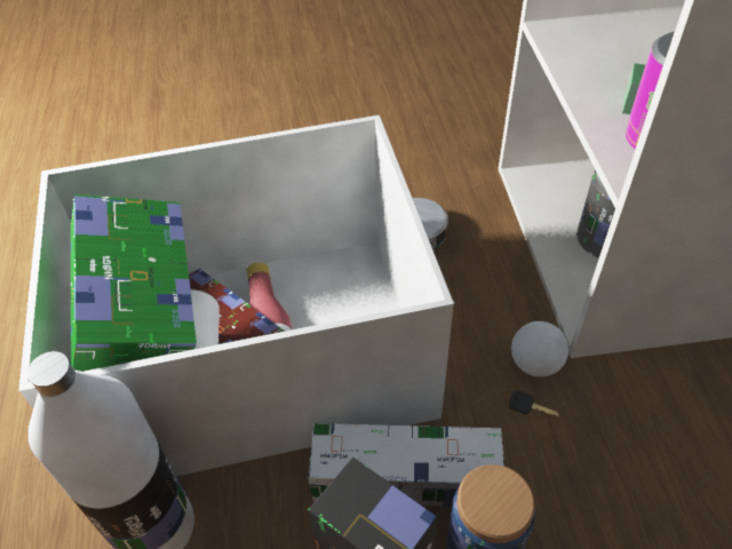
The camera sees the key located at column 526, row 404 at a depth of 84.8 cm.
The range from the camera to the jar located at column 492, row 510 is 64.3 cm.
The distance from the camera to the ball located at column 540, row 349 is 83.0 cm.
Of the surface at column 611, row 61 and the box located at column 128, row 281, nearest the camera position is the box located at column 128, row 281.
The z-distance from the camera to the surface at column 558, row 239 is 101.0 cm.
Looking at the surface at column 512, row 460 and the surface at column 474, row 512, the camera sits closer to the surface at column 474, row 512.
